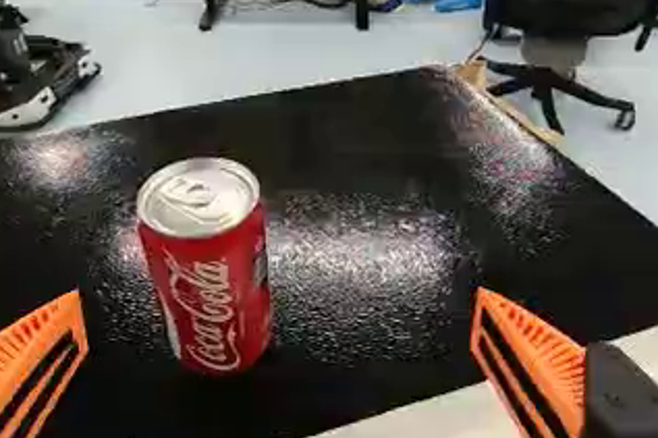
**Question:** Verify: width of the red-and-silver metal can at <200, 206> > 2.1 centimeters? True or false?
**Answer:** true

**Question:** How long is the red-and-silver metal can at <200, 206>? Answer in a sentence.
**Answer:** Physically, the red-and-silver metal can at <200, 206> is about 11.0 centimeters in length.

